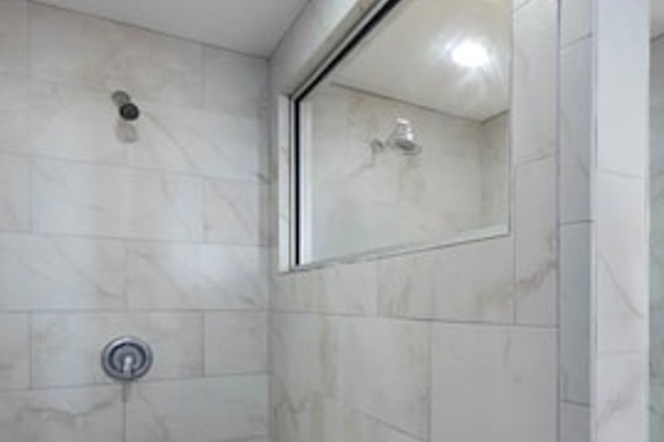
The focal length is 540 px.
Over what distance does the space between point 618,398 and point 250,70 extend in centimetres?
238

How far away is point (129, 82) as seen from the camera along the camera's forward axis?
8.67 ft

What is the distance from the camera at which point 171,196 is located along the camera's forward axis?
2623mm

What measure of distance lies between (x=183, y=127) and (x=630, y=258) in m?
2.19

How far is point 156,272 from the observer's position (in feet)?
8.40

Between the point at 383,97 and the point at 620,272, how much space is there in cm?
127

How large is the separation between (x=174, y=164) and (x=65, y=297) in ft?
2.26

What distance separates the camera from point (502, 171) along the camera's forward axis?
3.67ft

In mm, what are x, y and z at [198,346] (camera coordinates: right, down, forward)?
(-539, 578, 2566)

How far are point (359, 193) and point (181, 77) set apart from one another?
1121mm

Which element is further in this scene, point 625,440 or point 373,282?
point 373,282

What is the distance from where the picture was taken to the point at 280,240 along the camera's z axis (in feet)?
8.41

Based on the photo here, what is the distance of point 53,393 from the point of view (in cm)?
238

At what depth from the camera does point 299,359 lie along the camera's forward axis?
7.24ft

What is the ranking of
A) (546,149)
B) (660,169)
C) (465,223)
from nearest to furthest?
(546,149), (465,223), (660,169)

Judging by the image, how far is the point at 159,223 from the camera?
259 centimetres

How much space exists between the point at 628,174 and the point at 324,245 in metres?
1.45

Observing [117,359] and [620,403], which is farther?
[117,359]

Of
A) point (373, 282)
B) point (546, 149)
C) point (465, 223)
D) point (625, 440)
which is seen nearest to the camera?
point (625, 440)

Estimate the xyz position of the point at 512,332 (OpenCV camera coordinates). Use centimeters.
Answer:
(35, 21, 98)

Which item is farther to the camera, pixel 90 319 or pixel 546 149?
pixel 90 319

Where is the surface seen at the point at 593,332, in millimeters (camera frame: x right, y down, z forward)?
(425, 177, 789)

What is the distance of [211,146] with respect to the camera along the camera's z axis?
2709 millimetres
